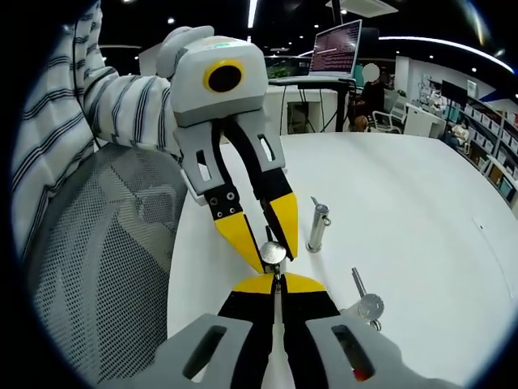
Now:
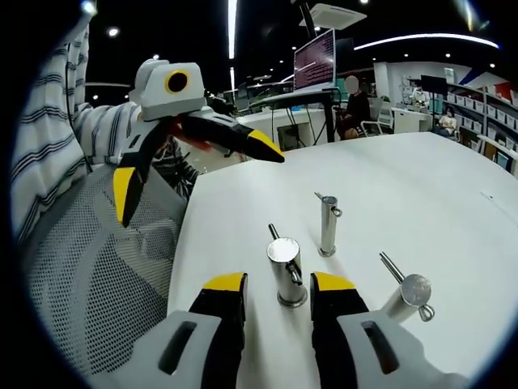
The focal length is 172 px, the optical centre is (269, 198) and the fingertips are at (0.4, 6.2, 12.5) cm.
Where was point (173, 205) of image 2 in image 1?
[175, 176]
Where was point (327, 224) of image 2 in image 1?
[317, 227]
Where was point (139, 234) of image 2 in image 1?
[137, 199]
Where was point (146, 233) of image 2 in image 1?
[144, 199]
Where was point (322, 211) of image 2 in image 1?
[314, 214]
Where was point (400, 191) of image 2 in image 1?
[393, 200]
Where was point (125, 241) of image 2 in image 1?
[126, 209]
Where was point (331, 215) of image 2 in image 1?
[321, 222]
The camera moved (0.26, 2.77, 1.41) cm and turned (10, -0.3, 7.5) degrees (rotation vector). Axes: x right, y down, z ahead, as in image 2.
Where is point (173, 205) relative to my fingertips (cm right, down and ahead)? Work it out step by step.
In image 1: (175, 176)
Lens distortion: too large to triangulate
Estimated depth ≈ 28.7 cm
Right of the camera ≈ -18.1 cm
Down from the camera ≈ 1.3 cm
From the fingertips = (right, down, depth) - fingertips = (-18.1, 1.3, 28.7) - (0.4, 6.2, 12.5) = (-18.5, -4.9, 16.2) cm
Is that point where the fingertips would close? no
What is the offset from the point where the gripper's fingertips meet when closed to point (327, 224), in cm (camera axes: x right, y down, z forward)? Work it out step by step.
In image 1: (317, 227)
Lens distortion: small
Corrected for the turn = (317, 227) rotated by (-10, 0.3, -7.5) degrees = (326, 252)
Parallax in y = 252 - 224 = 28 px
Pixels from centre = 252 - 198 = 54 px
Depth = (focal length · move down - pixels from centre · move ahead) / parallax = (172 · 2.77 - 54 · 1.41) / 28 = (476.44 - 76.14) / 28 = 400.3 / 28 = 14.3 cm
Right of the camera ≈ 5.0 cm
Down from the camera ≈ 2.2 cm
From the fingertips = (right, down, depth) - fingertips = (5.0, 2.2, 14.3) - (0.4, 6.2, 12.5) = (4.6, -4.0, 1.8) cm
Is that point where the fingertips would close? no
